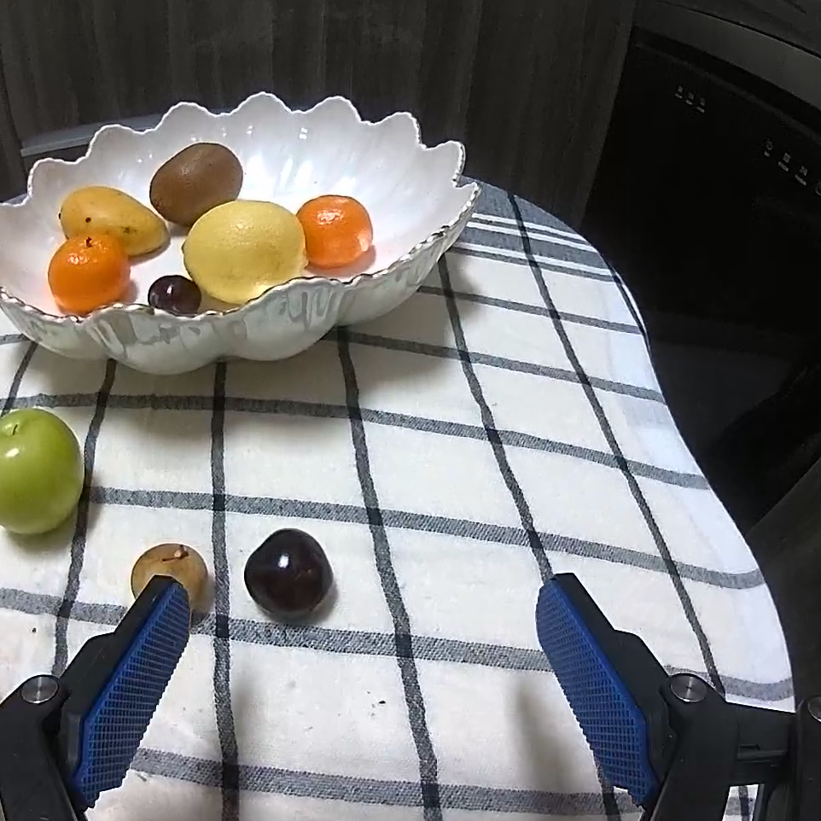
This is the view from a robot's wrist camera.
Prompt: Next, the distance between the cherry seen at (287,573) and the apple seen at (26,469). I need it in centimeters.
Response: 10.1 cm

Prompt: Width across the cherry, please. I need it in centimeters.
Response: 2.8 cm

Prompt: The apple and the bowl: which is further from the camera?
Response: The bowl

